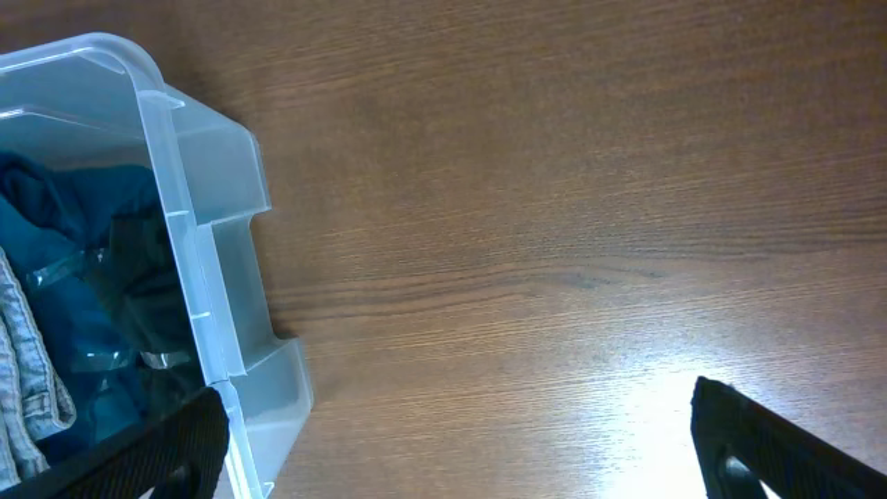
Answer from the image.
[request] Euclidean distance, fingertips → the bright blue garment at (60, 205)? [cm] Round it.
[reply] 24
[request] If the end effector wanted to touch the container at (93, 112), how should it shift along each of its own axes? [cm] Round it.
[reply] 21 left / 3 up / 20 forward
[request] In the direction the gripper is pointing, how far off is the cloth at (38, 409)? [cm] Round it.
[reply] 11
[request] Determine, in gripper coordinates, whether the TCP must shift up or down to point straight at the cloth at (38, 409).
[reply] down
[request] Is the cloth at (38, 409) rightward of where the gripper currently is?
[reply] no
